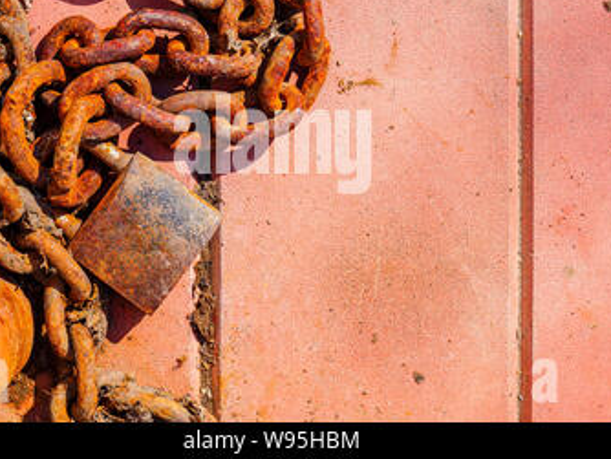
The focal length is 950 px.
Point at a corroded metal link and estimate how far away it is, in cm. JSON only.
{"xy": [19, 121], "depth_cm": 41.2}
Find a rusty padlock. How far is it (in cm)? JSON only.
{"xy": [145, 233], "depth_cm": 41.6}
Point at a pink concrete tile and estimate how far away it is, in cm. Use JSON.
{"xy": [425, 200], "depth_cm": 45.7}
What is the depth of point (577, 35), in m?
0.456
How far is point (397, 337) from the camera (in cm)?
45.6
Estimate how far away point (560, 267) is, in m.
0.458
